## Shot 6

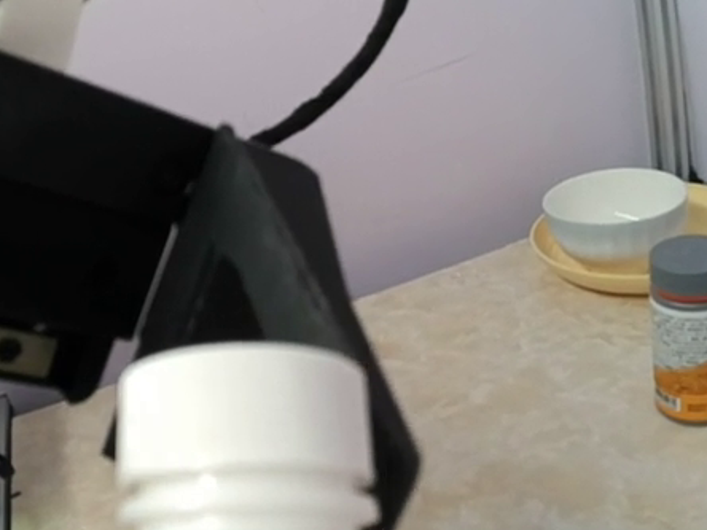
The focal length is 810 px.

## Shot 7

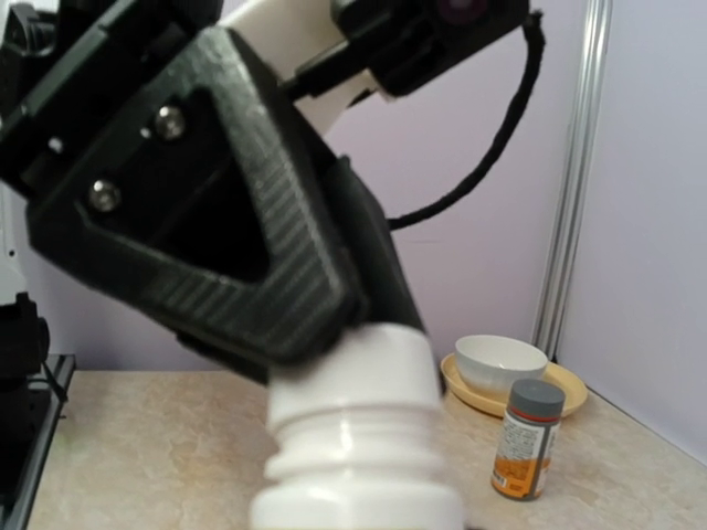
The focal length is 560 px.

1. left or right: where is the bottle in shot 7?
right
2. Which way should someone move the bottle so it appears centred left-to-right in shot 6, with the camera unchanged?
right
